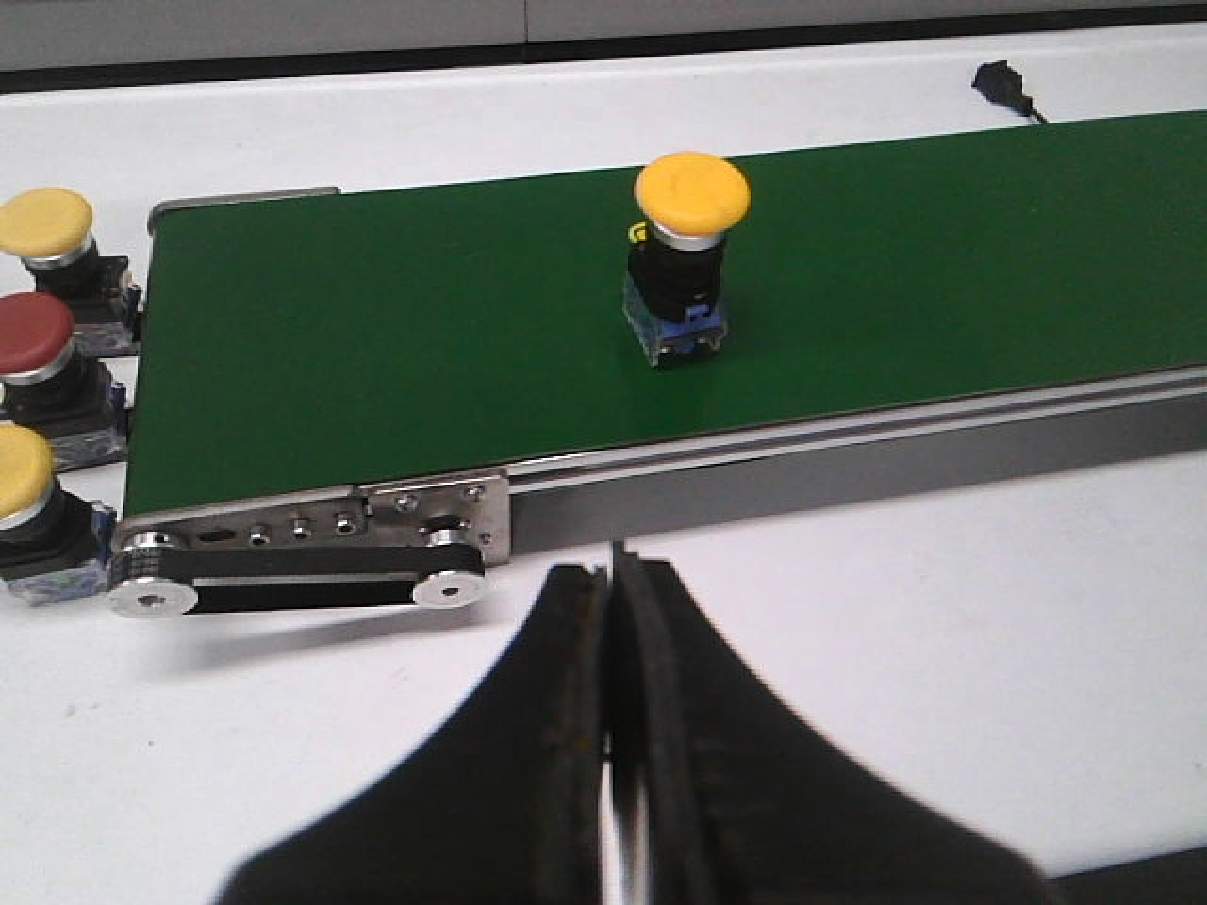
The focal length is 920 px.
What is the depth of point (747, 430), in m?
0.346
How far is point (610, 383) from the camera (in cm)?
35.3
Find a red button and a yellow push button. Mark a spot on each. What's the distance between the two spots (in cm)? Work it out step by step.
Red button: at (34, 321), depth ≈ 35.0 cm
Yellow push button: at (27, 462), depth ≈ 31.5 cm
Gap across the image ≈ 5.4 cm
Depth gap = 35.0 - 31.5 = 3.5 cm
Straight-line distance = √(gap across the image² + depth gap²) = √(5.4² + 3.5²) = 6.4 cm
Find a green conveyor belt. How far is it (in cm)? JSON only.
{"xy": [412, 330], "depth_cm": 36.4}
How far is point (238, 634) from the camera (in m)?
0.362
